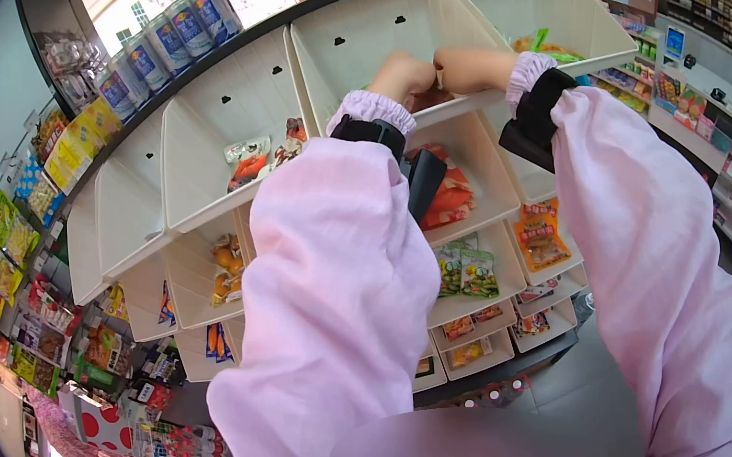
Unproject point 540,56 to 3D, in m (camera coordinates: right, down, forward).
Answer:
(0.131, -0.132, 0.167)

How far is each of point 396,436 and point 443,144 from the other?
55.8 centimetres

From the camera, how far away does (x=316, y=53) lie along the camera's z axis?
421 mm

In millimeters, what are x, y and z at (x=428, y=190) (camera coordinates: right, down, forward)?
(51, -31, 236)

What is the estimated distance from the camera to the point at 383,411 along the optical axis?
0.442ft

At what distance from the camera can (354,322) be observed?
0.133 meters

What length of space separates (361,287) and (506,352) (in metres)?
0.891

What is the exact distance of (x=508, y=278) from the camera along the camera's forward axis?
0.544 meters

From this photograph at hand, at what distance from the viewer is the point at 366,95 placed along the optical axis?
20.7 cm

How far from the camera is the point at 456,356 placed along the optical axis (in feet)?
2.849

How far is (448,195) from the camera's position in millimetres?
469

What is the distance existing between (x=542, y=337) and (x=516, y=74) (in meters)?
0.933

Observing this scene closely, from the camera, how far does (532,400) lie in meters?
1.024

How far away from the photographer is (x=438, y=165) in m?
0.239

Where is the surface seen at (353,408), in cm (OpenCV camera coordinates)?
(-0.9, 9.6, 13.6)
